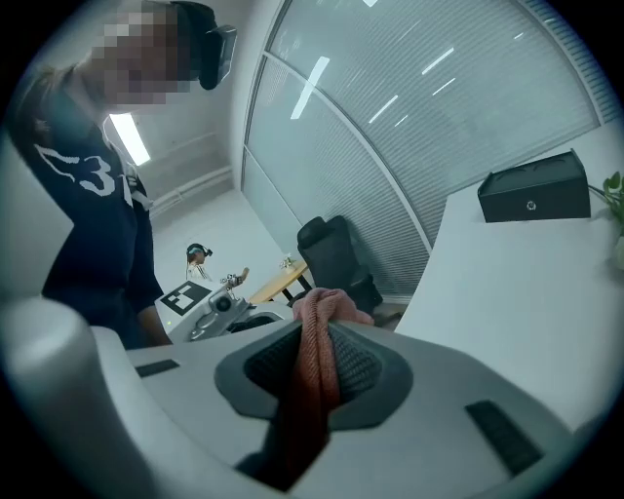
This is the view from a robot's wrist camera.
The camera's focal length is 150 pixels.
Prompt: Range to the spot at pixel (311, 202)?
A: 1327mm
B: 2570mm
C: 4978mm
Response: A

Prompt: What's the camera-distance offset of the spot at pixel (262, 213) beyond the rust-brown cloth at (317, 370)?
A: 267mm
B: 1107mm
C: 544mm
D: 2256mm
Response: D

Prompt: the camera and the spot at pixel (333, 174) more than 2000mm apart?
A: Yes
B: No
Response: B

Prompt: What's the camera's distance to the spot at pixel (386, 337)?
A: 138mm
B: 18mm
C: 69mm
D: 35mm
Response: C

Prompt: Could you estimate how far the spot at pixel (401, 123) is from the camera?
A: 244mm
B: 515mm
Response: B

